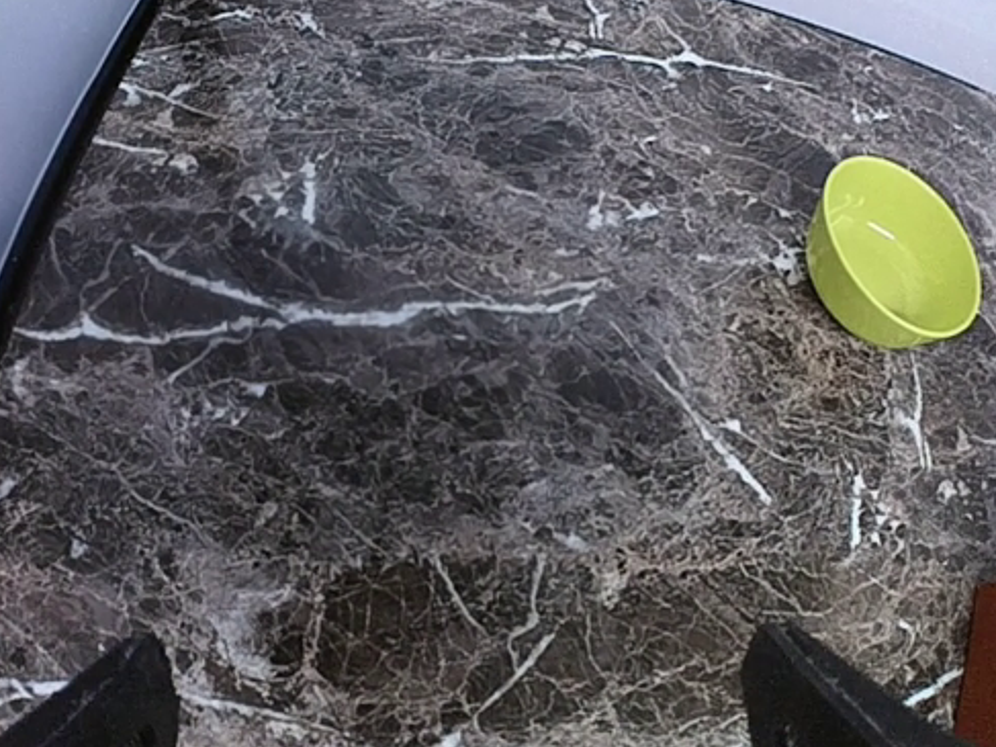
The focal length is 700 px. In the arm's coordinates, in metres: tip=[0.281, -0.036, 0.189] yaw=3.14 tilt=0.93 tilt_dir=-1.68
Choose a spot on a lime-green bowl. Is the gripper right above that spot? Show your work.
Lime-green bowl: at (894, 262)
Going straight down, the gripper lands at: (395, 670)
Offset right in the image ≈ 0.289 m
Offset up in the image ≈ 0.197 m
Image right, in the arm's axes = (cos(yaw), sin(yaw)) = (cos(3.14), sin(3.14)) = (-1.000, 0.002)
Image up, in the arm's axes = (-sin(yaw), cos(yaw)) = (-0.002, -1.000)
Move = offset right × image right + offset up × image up = 0.289 × (-1.000, 0.002) + 0.197 × (-0.002, -1.000) = (-0.289, -0.196) m
Target = tip + move = (0.281, -0.036) + (-0.289, -0.196) = (-0.008, -0.232) m
Length of the move = √((-0.289)² + (-0.196)²) = 0.349 m
Lined up (within 0.02 m)? 0.349 ≥ 0.02, so no
